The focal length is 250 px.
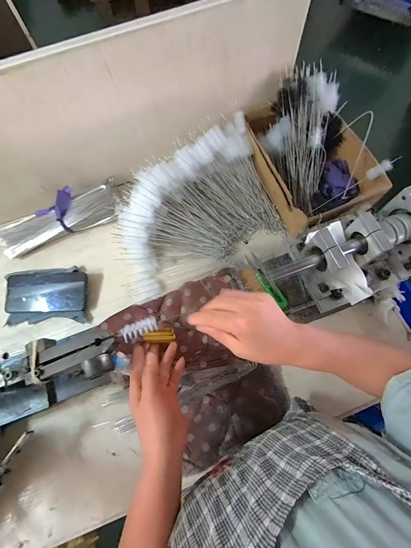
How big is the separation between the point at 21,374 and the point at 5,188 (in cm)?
40.0

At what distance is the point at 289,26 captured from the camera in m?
0.43

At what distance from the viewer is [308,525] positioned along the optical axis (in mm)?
199

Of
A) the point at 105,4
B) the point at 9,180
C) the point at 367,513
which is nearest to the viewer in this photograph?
the point at 367,513

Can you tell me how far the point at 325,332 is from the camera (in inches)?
12.19

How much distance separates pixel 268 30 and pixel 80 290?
572mm

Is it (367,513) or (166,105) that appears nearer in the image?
(367,513)

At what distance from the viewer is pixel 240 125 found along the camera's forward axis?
1.670 ft

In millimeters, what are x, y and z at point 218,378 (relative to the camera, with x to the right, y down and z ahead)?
(22, 186, 451)

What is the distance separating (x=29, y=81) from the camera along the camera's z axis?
38.1cm

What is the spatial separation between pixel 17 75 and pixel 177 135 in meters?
0.26

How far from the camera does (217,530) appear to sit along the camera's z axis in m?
0.23

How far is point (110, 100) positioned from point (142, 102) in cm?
5.3

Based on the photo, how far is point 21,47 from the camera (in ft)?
5.14

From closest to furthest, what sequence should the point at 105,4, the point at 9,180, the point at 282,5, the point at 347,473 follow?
the point at 347,473, the point at 282,5, the point at 9,180, the point at 105,4

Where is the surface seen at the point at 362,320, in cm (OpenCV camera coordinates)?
(30.0, 9.0, 48.2)

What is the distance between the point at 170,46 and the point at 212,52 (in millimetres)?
78

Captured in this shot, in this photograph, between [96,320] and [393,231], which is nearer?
[393,231]

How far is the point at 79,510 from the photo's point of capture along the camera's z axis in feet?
1.34

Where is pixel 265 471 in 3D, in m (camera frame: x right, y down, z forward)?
(0.061, 0.201, 0.258)

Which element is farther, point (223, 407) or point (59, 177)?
point (59, 177)

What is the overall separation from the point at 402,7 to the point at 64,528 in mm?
3122

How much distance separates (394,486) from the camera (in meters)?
0.19
